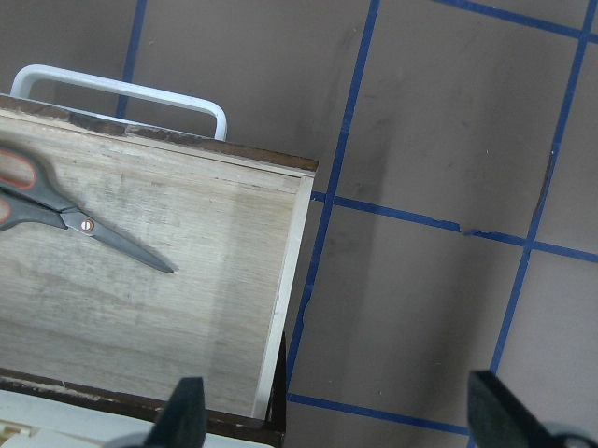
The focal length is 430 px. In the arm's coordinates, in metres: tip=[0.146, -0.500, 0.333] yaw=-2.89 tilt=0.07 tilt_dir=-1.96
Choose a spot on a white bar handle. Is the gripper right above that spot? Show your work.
White bar handle: at (35, 72)
Going straight down, the gripper lands at: (301, 263)
Gap right in the image ≈ -0.205 m
Gap up in the image ≈ 0.174 m
Image right, in the arm's axes = (cos(yaw), sin(yaw)) = (cos(-2.89), sin(-2.89)) = (-0.969, -0.249)
Image up, in the arm's axes = (-sin(yaw), cos(yaw)) = (0.249, -0.969)
Move = gap right × image right + gap up × image up = -0.205 × (-0.969, -0.249) + 0.174 × (0.249, -0.969) = (0.242, -0.118) m
Goal = tip + move = (0.146, -0.500) + (0.242, -0.118) = (0.388, -0.618) m
Distance to move = √(0.242² + (-0.118)²) = 0.269 m
Lined up (within 0.02 m)? 0.269 ≥ 0.02, so no
